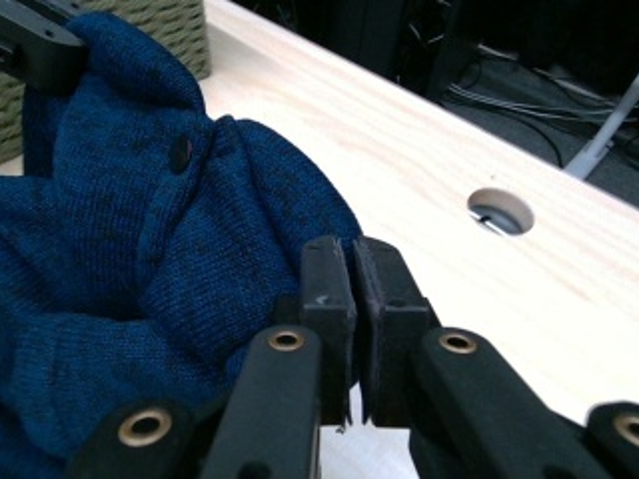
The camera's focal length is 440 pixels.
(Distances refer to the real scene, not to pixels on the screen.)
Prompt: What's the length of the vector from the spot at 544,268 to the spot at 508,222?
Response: Approx. 2 inches.

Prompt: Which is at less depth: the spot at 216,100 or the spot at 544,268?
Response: The spot at 544,268.

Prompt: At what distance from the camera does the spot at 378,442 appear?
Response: Approx. 9 inches.

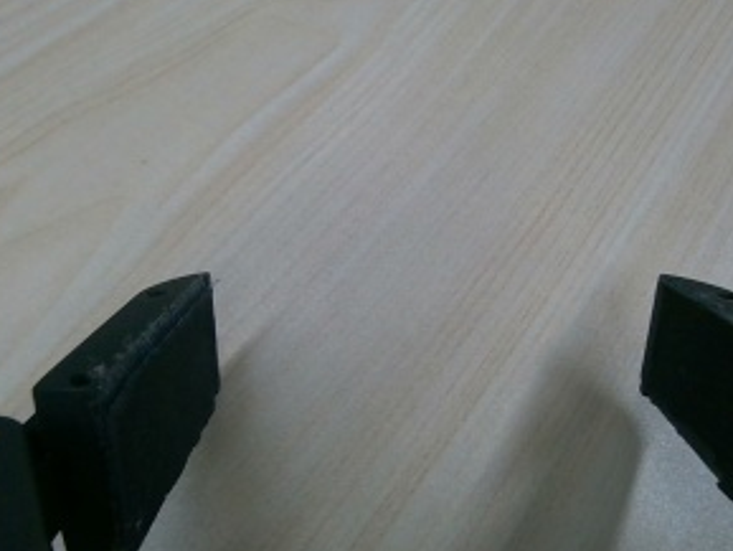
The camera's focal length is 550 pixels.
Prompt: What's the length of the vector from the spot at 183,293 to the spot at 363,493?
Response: Approx. 2 inches.

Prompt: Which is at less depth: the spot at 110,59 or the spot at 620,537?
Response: The spot at 620,537.

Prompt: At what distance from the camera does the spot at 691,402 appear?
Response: Approx. 3 inches.

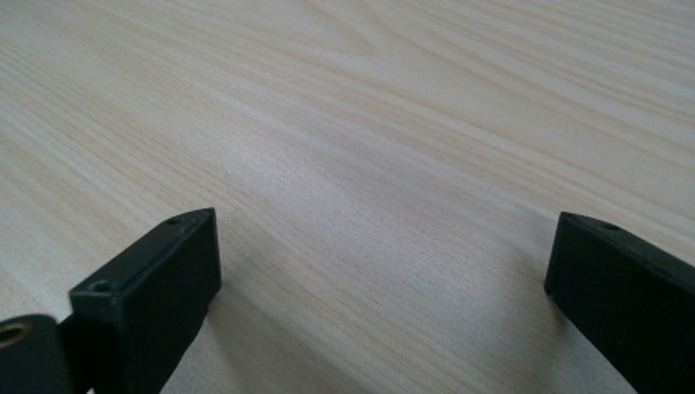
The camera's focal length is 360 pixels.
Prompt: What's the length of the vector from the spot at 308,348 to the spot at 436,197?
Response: Approx. 2 inches.

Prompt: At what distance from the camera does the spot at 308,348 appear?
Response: Approx. 4 inches.

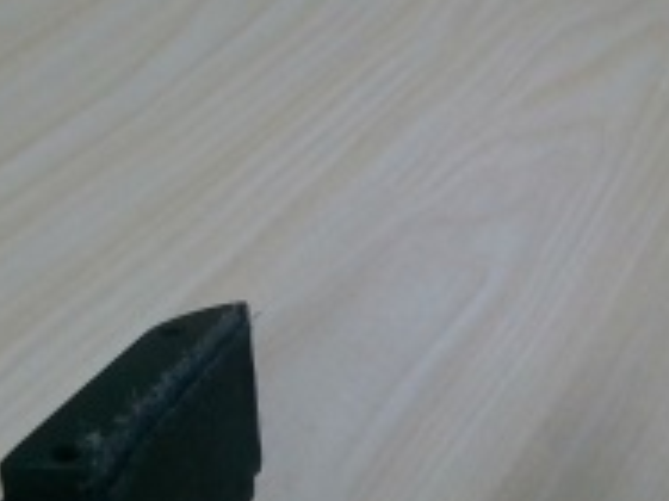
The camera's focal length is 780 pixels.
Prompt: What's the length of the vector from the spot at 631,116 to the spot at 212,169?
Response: Approx. 5 inches.

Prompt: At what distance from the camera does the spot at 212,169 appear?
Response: Approx. 10 inches.

